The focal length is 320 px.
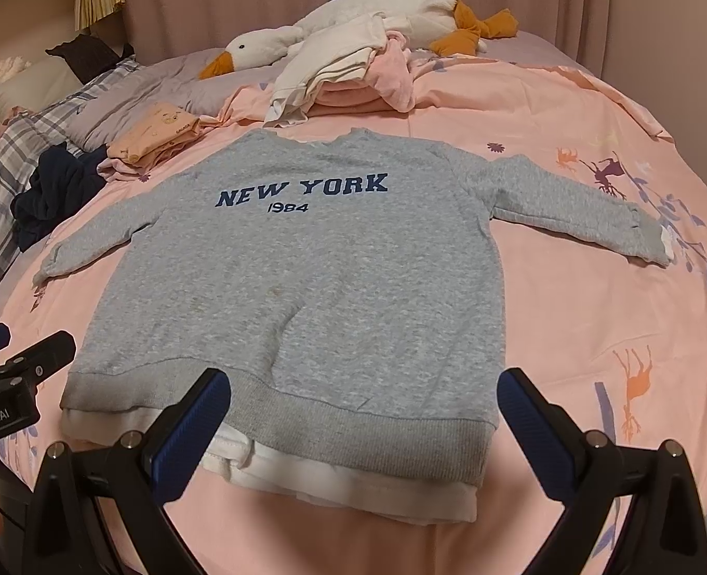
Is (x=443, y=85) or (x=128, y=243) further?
(x=443, y=85)

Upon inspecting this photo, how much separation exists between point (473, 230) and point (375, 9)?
734 mm

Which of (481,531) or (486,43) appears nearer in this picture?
(481,531)

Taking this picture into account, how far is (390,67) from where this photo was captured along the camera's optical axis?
0.427m

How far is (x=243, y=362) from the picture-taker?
8.18 inches

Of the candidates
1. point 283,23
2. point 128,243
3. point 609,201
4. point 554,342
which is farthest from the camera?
point 283,23

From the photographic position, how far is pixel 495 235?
0.947ft

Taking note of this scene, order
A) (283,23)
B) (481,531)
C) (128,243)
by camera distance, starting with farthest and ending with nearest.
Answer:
(283,23) > (128,243) > (481,531)

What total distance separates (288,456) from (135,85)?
1137 millimetres

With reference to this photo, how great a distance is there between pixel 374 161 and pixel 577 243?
26.7 centimetres

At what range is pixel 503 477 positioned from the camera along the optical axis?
0.154m

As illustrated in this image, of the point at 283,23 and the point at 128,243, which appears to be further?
the point at 283,23

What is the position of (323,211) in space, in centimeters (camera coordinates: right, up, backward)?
(-3.3, 8.2, -34.1)

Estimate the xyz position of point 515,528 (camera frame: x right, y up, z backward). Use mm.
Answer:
(94, -145, -131)

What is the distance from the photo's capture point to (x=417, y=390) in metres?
0.196

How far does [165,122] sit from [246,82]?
208 mm

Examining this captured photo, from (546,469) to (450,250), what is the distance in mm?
233

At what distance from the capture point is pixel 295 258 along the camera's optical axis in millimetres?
293

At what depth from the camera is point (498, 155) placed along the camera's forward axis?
15.26 inches

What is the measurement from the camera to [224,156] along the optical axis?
45.3 cm

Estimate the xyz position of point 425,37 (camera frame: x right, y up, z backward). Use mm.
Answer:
(182, 657, -631)

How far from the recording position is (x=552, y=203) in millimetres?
292

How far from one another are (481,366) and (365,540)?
13.5cm
